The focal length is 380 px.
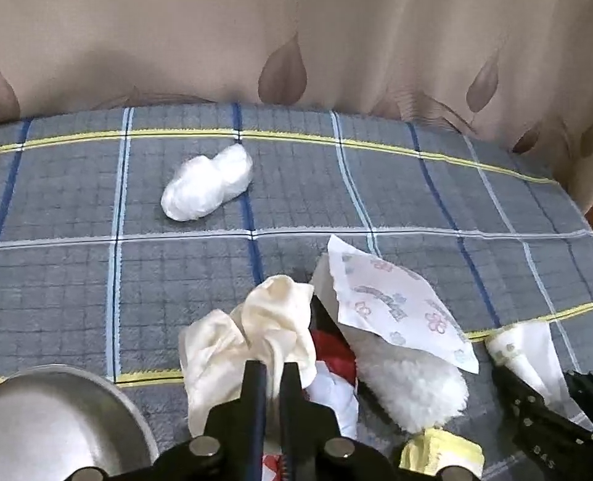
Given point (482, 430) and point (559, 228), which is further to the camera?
point (559, 228)

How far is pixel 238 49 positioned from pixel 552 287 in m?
0.410

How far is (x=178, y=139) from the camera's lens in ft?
1.045

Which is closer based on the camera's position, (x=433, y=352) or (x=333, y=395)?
(x=433, y=352)

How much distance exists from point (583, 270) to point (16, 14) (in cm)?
66.8

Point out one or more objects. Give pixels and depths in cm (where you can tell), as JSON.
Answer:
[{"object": "cream scrunchie", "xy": [252, 338]}, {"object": "white plastic wad", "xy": [209, 183], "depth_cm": 27.0}, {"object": "metal bowl", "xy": [55, 430], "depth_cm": 13.5}]

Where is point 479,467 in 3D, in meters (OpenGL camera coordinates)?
(0.123, -0.144, -0.193)

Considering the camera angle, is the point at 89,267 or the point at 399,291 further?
the point at 89,267

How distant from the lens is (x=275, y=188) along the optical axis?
0.323 meters

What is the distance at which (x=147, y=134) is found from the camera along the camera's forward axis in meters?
0.311

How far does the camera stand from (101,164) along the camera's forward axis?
0.944ft

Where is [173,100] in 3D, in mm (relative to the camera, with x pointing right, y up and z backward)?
(-116, 137, -336)

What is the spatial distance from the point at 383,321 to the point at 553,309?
0.942 ft

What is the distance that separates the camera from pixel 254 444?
0.246ft

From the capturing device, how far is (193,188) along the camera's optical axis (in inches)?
10.41

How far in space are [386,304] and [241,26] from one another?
10.40 inches

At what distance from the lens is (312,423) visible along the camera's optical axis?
3.30 inches

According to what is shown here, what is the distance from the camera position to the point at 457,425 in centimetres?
23.2
